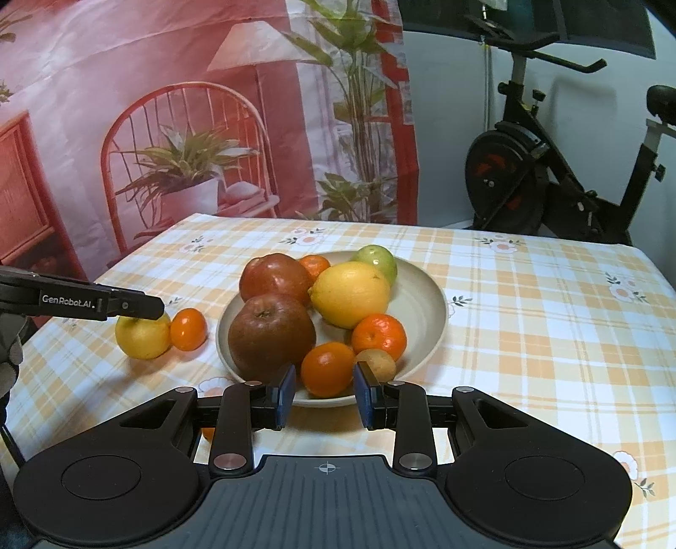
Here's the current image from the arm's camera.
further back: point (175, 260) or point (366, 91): point (366, 91)
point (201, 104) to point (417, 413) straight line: 74 cm
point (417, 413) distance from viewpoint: 8 cm
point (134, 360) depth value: 28 cm
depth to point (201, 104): 57 cm
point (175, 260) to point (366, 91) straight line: 70 cm
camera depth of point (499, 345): 23 cm
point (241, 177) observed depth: 71 cm
